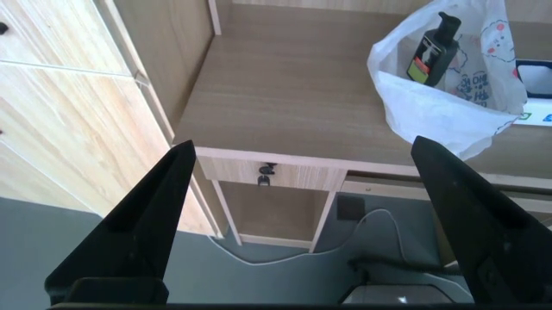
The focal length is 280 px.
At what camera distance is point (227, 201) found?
79.3cm

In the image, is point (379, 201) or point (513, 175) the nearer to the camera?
point (513, 175)

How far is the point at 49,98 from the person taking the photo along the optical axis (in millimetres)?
519

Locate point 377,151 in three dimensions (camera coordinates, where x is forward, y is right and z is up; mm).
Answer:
(498, 180, 16)

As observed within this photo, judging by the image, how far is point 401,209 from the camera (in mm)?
1197

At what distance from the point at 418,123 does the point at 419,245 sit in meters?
0.84

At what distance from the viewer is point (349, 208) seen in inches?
47.30

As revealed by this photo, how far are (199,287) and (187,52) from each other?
82.2cm

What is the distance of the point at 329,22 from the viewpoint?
0.72 m

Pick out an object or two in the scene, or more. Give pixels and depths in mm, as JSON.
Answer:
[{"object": "bag", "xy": [440, 108], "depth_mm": 431}]

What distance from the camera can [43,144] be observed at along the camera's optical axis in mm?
675

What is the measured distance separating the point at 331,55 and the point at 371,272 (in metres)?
0.80

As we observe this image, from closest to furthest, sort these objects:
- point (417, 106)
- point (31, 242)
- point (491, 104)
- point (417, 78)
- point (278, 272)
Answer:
point (417, 106) → point (491, 104) → point (417, 78) → point (278, 272) → point (31, 242)

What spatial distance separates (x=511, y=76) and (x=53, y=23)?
2.340 feet

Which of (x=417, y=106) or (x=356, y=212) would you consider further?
(x=356, y=212)

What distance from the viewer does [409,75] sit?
599 millimetres

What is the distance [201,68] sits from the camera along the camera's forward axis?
2.135 feet

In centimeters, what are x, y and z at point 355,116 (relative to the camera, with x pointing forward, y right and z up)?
(54.3, 15.6, 8.3)
